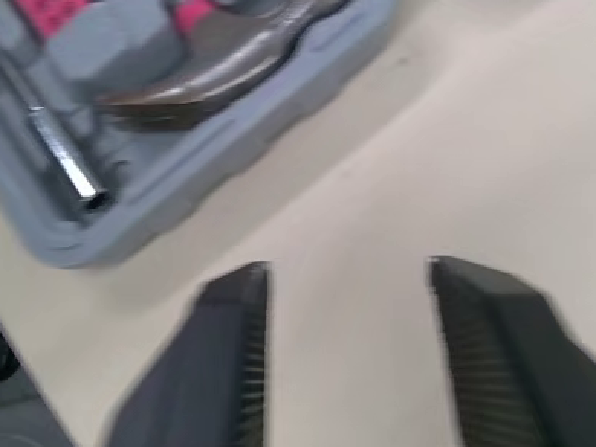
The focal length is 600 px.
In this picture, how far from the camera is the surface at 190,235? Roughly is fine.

17 centimeters

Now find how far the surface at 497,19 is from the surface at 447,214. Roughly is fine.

6 centimeters

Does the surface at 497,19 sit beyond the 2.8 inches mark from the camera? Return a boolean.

true

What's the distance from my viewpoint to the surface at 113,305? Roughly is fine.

17 centimeters

